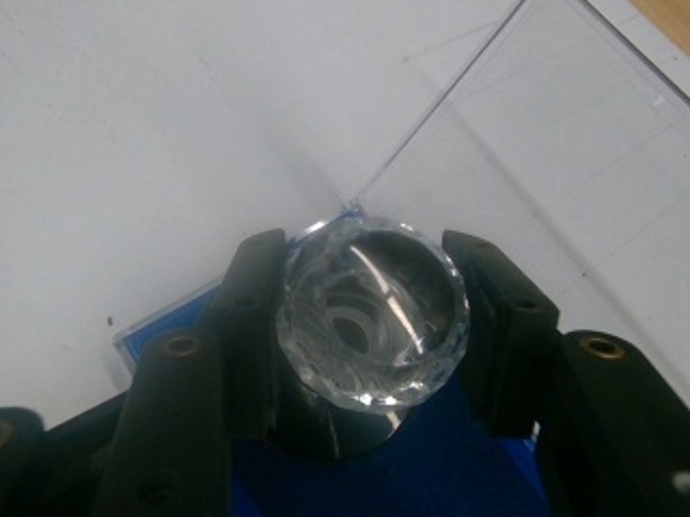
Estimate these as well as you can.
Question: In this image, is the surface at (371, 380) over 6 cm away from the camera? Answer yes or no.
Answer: Yes

